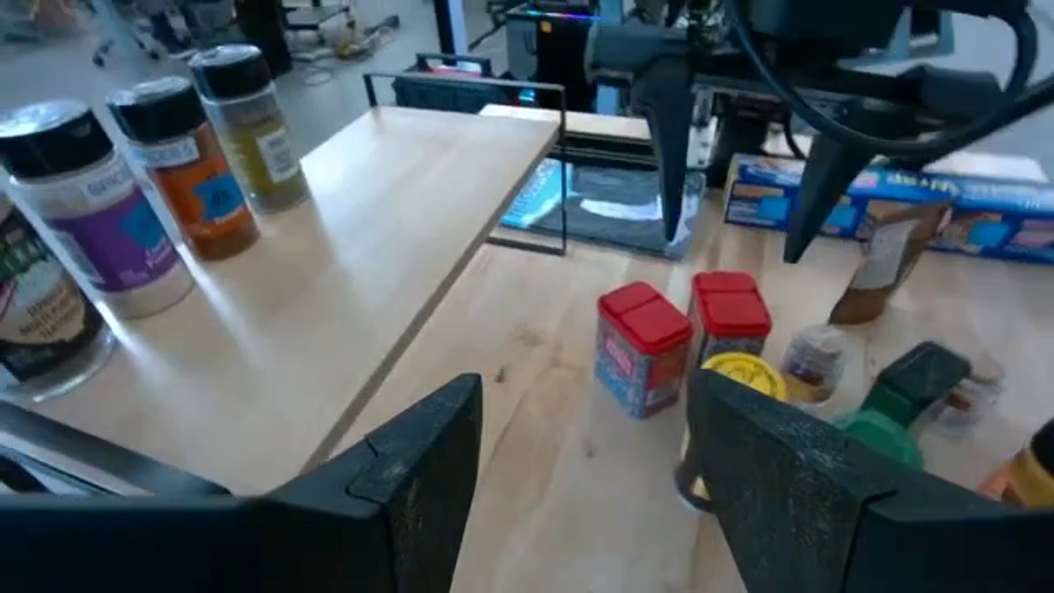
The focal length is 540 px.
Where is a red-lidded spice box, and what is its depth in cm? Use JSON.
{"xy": [643, 328], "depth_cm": 37.2}
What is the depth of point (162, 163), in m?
0.303
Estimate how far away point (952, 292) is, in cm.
50.4
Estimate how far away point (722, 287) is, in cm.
40.1
